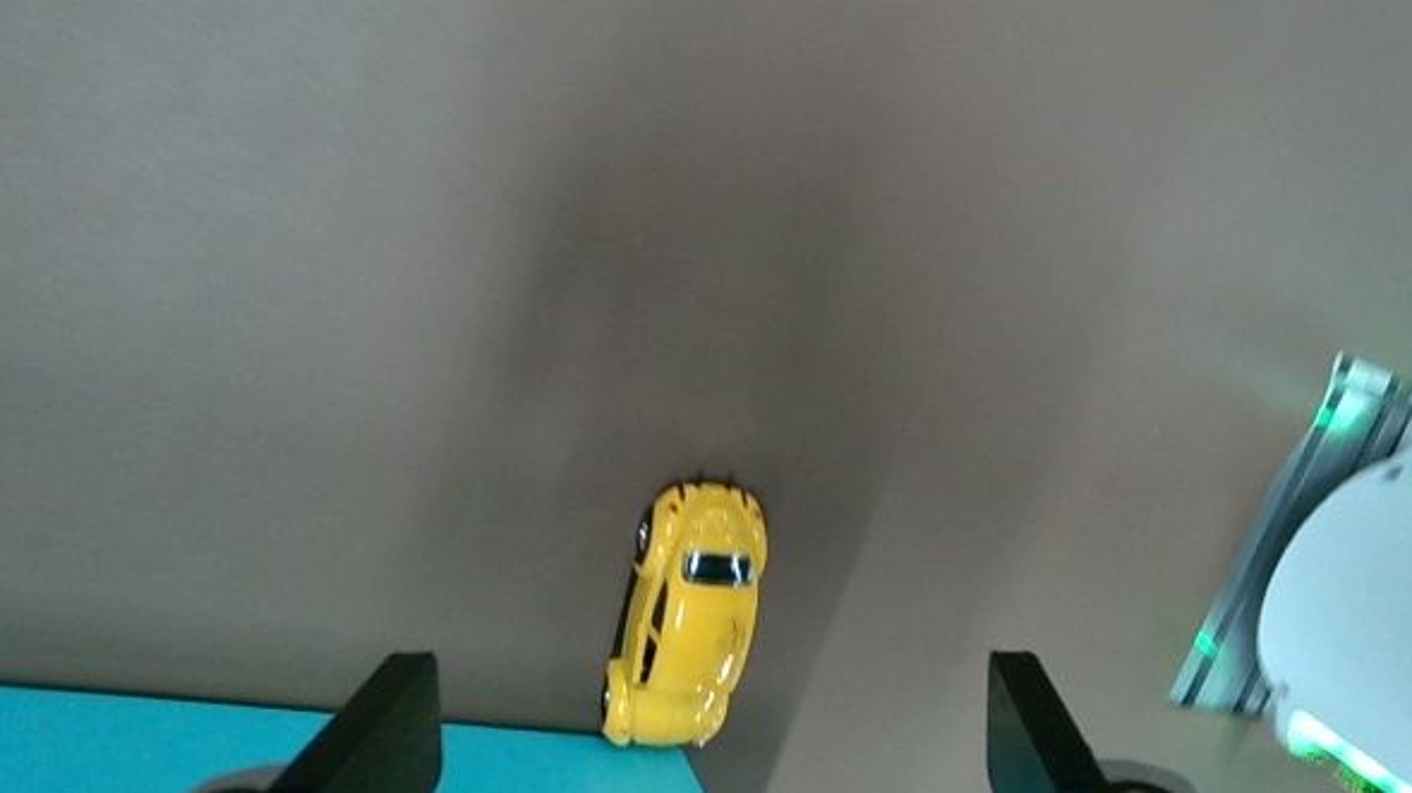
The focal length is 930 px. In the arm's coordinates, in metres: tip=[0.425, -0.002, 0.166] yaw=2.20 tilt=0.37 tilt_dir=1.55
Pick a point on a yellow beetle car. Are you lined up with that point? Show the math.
Yellow beetle car: pixel (701, 542)
Where the gripper would land: (593, 355)
Gap right in the image: about 0.030 m
Gap up in the image: about -0.068 m
Image right, in the arm's axes = (cos(yaw), sin(yaw)) = (cos(2.20), sin(2.20)) = (-0.589, 0.808)
Image up, in the arm's axes = (-sin(yaw), cos(yaw)) = (-0.808, -0.589)
Move = gap right * image right + gap up * image up = 0.030 * (-0.589, 0.808) + (-0.068) * (-0.808, -0.589) = (0.037, 0.064) m
Target = tip + move = (0.425, -0.002) + (0.037, 0.064) = (0.462, 0.062) m
Length of the move = sqrt(0.037^2 + 0.064^2) = 0.074 m
Lined up (within 0.02 m)? 0.074 >= 0.02, so no
